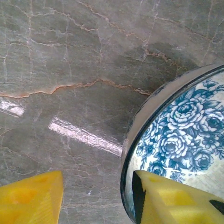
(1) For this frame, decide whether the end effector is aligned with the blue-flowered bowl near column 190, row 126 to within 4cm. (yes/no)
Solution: no
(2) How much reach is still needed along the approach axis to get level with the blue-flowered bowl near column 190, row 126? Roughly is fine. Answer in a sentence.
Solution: Ignoring sideways offset, the blue-flowered bowl near column 190, row 126 is ahead of the fingertips along the tool axis by 5cm.
